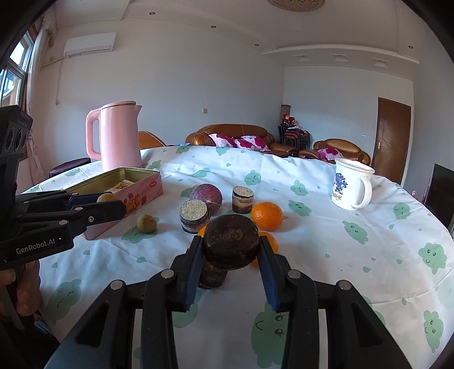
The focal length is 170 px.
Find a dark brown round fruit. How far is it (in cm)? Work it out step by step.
Pixel: (230, 237)
Opposite edges: (203, 242), (259, 242)
Size in pixels = 259 − 203 = 56 px
Physical size ≈ 3.5 cm
Distance from the camera = focal length × physical size / size in pixels = 170 × 3.5 / 56 = 10.6 cm
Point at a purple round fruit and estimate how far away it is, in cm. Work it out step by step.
Pixel: (207, 192)
Opposite edges: (194, 187), (221, 205)
Size in pixels = √((221 − 194)² + (205 − 187)²) = 32 px
Physical size ≈ 5.1 cm
Distance from the camera = focal length × physical size / size in pixels = 170 × 5.1 / 32 = 27.1 cm
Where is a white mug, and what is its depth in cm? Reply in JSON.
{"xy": [352, 187], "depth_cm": 28.9}
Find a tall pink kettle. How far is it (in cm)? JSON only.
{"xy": [119, 132], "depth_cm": 40.7}
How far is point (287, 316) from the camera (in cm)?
11.9
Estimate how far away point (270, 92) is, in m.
3.75
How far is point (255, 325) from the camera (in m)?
0.12
